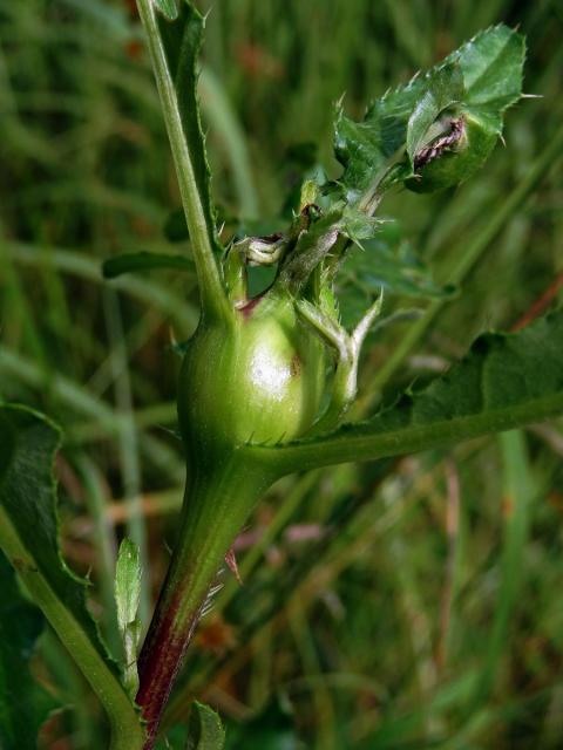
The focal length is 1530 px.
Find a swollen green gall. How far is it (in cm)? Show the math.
Location: (250, 379)
Opposite edges: (188, 451), (298, 321)
Span in pixels = sqrt((298 - 188)^2 + (451 - 321)^2) = 170 px
Real span: about 2.0 cm
Distance from the camera = focal length * real span / span in pixels = 1530 * 2.0 / 170 = 18.0 cm
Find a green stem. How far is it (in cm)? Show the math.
Location: (195, 573)
Opposite edges: (146, 749), (239, 454)
Span in pixels = sqrt((239 - 146)^2 + (749 - 454)^2) = 309 px
Real span: about 3.8 cm
Distance from the camera = focal length * real span / span in pixels = 1530 * 3.8 / 309 = 18.8 cm
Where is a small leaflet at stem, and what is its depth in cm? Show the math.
Location: (424, 109)
Opposite edges: (339, 179), (524, 50)
Span in pixels = sqrt((524 - 339)^2 + (179 - 50)^2) = 226 px
Real span: about 3.0 cm
Distance from the camera = focal length * real span / span in pixels = 1530 * 3.0 / 226 = 20.3 cm
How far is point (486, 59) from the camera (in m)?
0.215
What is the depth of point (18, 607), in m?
0.231
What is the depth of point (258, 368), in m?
0.182
